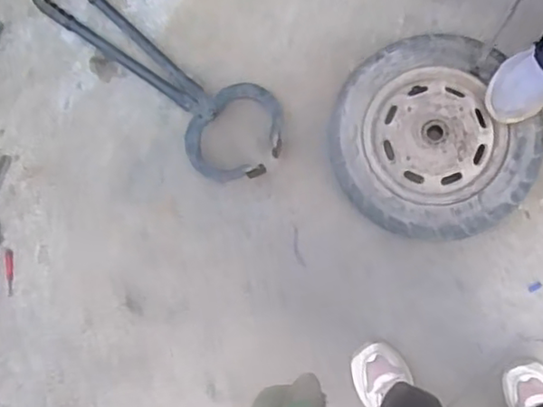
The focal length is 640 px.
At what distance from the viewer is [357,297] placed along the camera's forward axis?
4.301 feet

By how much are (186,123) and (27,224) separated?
432 millimetres

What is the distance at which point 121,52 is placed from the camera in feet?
4.532

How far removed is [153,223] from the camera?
137.6 centimetres

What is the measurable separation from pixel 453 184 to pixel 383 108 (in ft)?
0.655

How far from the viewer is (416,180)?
4.031 ft

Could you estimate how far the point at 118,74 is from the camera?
138.2 cm

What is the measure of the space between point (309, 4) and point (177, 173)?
448mm

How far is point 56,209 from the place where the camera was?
1.414 m

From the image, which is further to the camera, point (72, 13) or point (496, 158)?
point (72, 13)

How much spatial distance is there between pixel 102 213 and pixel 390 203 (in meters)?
0.622

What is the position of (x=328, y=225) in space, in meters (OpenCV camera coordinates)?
(0.117, 0.046, 1.324)

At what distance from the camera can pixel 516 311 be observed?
49.73 inches

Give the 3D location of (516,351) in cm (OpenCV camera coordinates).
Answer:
(47.7, 28.8, 125.3)

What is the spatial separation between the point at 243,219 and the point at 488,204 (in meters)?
0.488

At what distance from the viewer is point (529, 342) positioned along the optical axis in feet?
4.101

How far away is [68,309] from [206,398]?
14.11 inches

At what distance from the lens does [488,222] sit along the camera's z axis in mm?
1205

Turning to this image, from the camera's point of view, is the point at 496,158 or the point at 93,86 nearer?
the point at 496,158

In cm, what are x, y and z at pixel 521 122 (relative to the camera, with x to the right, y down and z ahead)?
(46.8, -15.1, 120.0)
